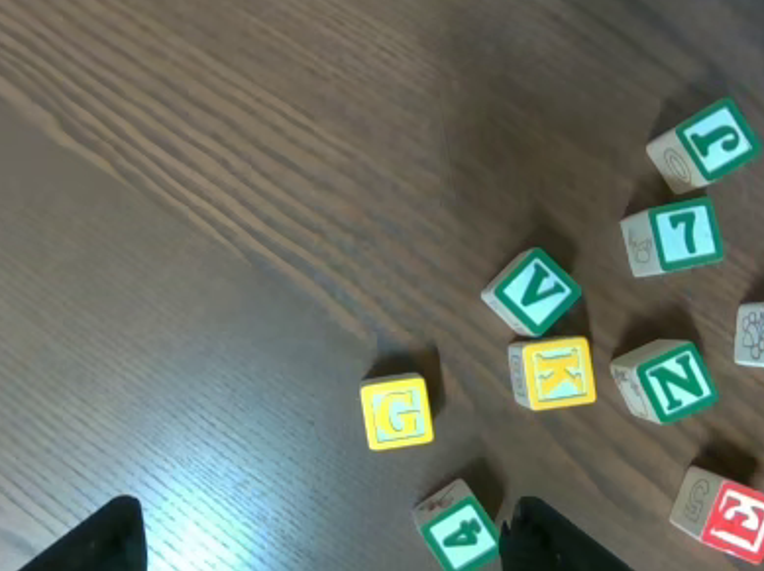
### fingertips to the yellow cube near (395, 395), forward component along the gripper's axis only?
17.5 cm.

### Q: lateral offset of the yellow cube near (395, 395) from the end effector's fingertips.
Right by 3.6 cm.

